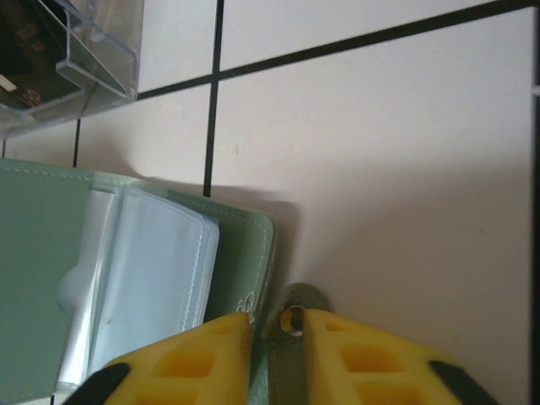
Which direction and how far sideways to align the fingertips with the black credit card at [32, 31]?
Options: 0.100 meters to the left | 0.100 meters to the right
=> 0.100 meters to the left
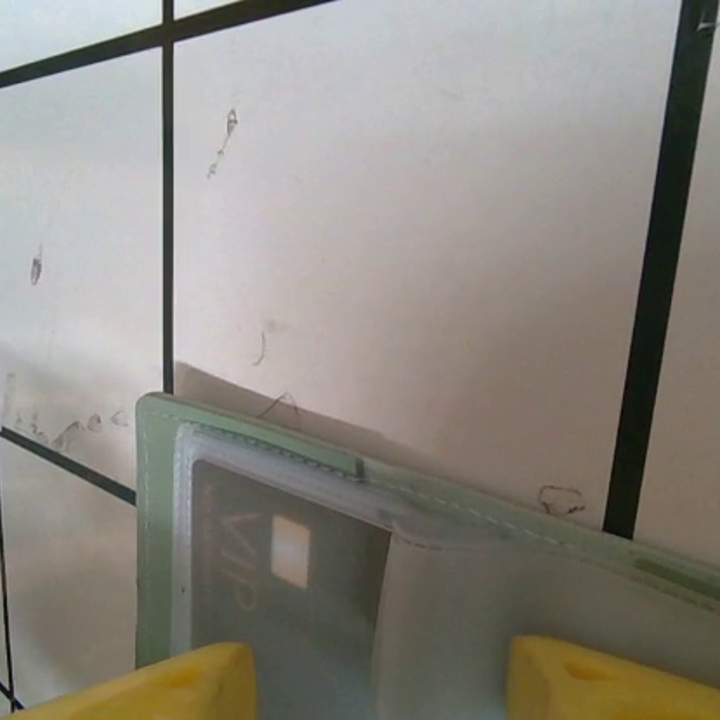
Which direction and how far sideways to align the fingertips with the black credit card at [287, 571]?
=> 0.016 meters to the left.
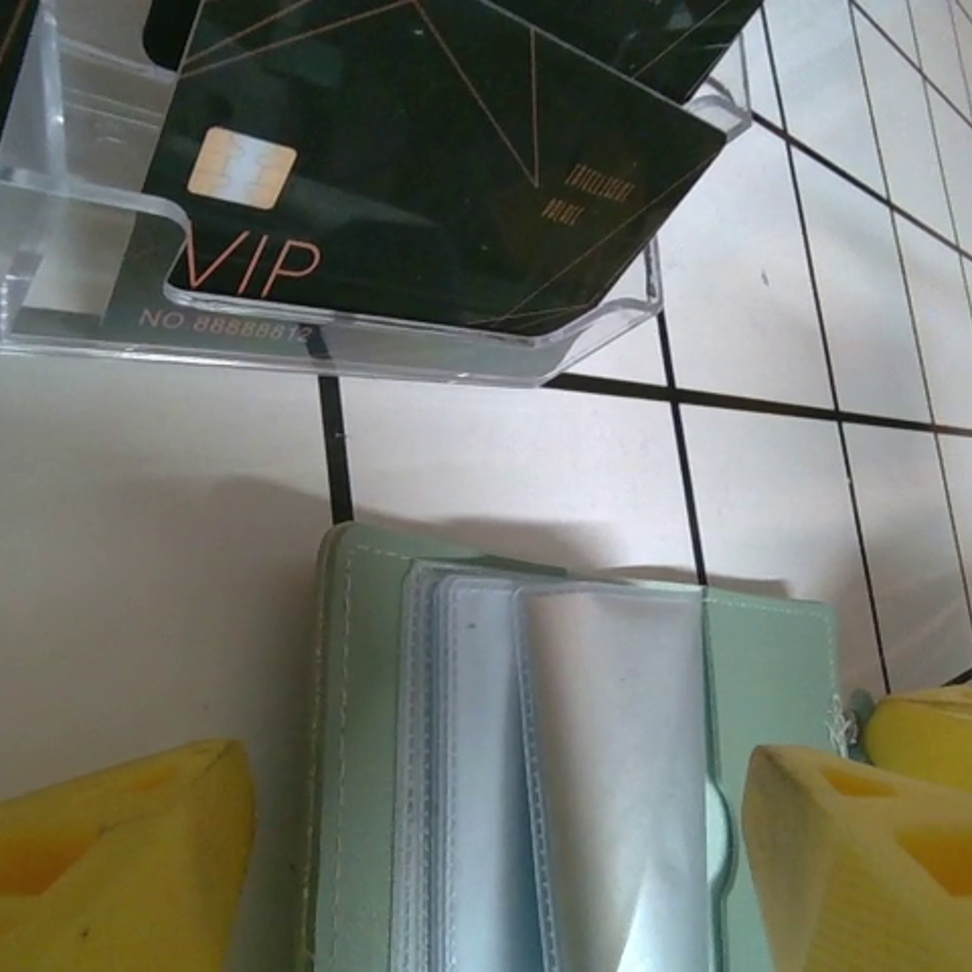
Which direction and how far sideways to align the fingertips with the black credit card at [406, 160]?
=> 0.012 meters to the left.
